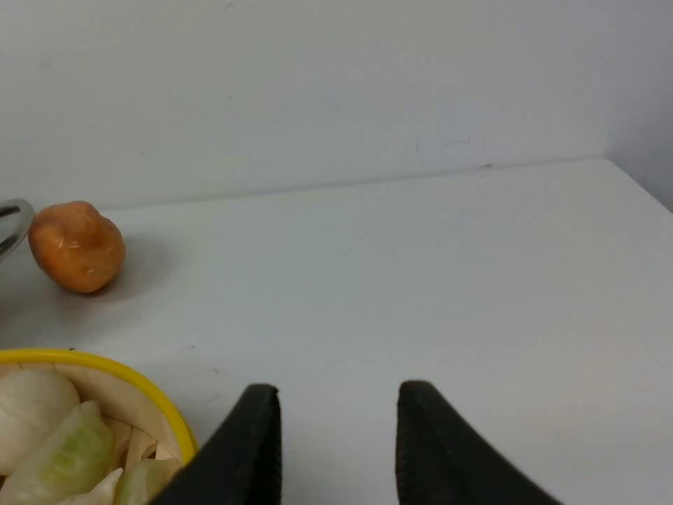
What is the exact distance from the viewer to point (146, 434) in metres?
0.304

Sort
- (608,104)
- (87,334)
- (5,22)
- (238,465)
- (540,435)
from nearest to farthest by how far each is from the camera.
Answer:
1. (238,465)
2. (540,435)
3. (87,334)
4. (5,22)
5. (608,104)

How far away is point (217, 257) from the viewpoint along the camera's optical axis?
19.44 inches

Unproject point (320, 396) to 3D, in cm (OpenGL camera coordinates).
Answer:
(-0.9, -8.1, -35.5)

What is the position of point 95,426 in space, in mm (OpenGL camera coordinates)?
(-112, -81, -291)

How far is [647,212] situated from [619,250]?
2.41 inches

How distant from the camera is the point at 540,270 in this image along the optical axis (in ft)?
1.440

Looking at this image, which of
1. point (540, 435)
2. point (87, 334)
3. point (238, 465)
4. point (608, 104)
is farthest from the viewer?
point (608, 104)

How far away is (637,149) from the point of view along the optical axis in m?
0.584

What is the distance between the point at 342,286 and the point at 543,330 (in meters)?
0.135

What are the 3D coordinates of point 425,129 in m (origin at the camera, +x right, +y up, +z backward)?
(0.078, 0.108, -0.564)

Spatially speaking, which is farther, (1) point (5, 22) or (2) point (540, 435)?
(1) point (5, 22)

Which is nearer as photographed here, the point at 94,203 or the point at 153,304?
the point at 153,304

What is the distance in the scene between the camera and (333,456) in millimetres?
320

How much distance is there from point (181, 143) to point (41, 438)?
337 millimetres

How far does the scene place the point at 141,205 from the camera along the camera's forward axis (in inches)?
23.14

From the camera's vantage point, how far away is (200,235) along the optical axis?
52.6 cm

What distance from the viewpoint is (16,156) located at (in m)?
0.566

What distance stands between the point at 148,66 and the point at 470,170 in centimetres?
29.3

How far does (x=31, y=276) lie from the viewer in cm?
49.1

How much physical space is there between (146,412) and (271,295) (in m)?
0.162

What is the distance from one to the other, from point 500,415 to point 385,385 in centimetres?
6.4

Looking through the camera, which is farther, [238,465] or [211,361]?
[211,361]
